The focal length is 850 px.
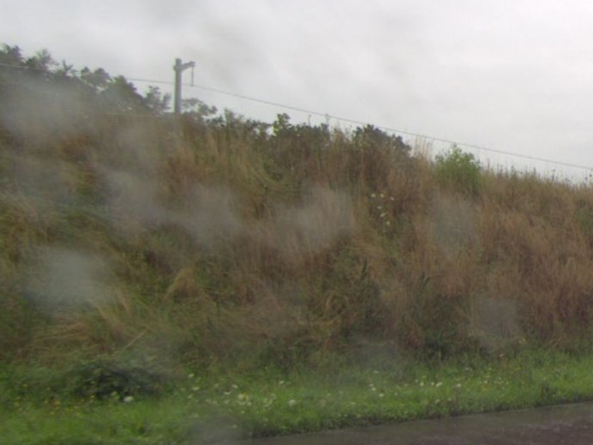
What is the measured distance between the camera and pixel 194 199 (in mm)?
15812

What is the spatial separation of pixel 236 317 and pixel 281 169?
232 inches

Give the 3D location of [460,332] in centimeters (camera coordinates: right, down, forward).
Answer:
(292, 188, 1504)

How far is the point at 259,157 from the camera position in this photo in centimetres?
1887

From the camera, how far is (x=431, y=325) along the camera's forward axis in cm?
1488

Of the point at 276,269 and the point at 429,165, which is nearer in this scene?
the point at 276,269

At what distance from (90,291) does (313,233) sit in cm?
386

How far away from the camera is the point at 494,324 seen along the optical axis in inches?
613

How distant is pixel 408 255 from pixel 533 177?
791cm

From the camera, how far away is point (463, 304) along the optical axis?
47.6 ft

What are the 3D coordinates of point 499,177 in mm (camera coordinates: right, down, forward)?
(5136, -1126, 21334)

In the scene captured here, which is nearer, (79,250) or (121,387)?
(121,387)

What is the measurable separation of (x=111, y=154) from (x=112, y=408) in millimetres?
7732

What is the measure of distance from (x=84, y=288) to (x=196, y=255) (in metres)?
1.66

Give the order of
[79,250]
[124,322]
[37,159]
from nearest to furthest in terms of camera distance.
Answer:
[124,322], [79,250], [37,159]

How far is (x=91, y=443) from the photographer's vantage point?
8447 mm

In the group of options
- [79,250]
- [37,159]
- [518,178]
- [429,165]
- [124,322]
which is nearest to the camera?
[124,322]

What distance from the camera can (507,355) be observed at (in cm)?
1445

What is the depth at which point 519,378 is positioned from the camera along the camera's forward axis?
11.4 metres

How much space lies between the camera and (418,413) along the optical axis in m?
10.0

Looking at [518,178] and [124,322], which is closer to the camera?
[124,322]

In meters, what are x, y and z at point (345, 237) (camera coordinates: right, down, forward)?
(0.95, 0.28, 16.33)

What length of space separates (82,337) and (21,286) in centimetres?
103
